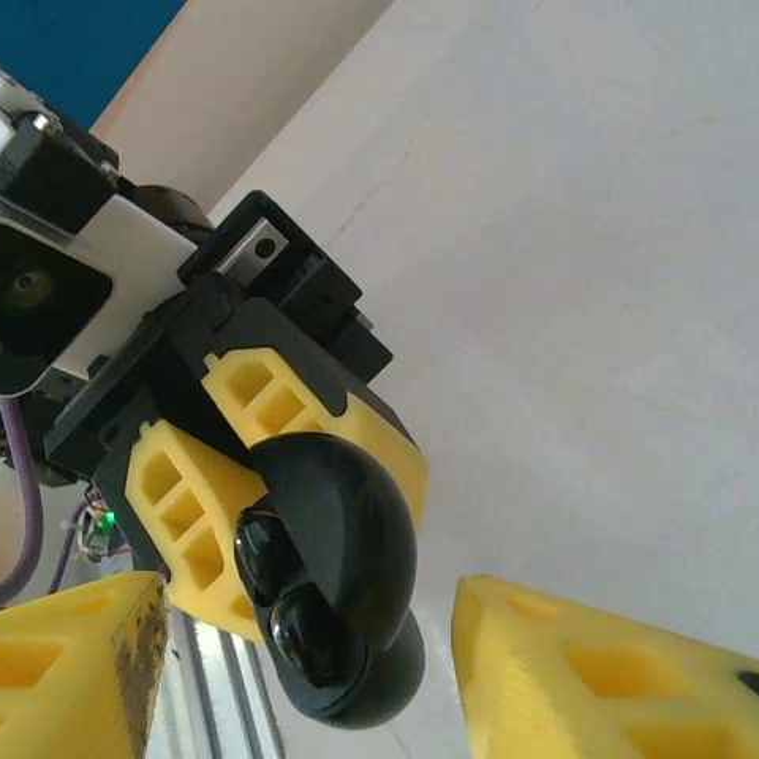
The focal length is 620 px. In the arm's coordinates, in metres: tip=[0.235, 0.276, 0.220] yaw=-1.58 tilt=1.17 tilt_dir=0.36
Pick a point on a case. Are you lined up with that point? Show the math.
Case: at (343, 554)
Going straight down, the gripper lands at: (319, 605)
Error right in the image ≈ 0.005 m
Error up in the image ≈ 0.006 m
Image right, in the arm's axes = (cos(yaw), sin(yaw)) = (cos(-1.58), sin(-1.58)) = (-0.009, -1.000)
Image up, in the arm's axes = (-sin(yaw), cos(yaw)) = (1.000, -0.009)
Move = error right · image right + error up · image up = 0.005 · (-0.009, -1.000) + 0.006 · (1.000, -0.009) = (0.006, -0.005) m
Goal = tip + move = (0.235, 0.276) + (0.006, -0.005) = (0.241, 0.271) m
Length of the move = √(0.006² + (-0.005)²) = 0.008 m
Lined up (within 0.02 m)? 0.008 < 0.02, so yes
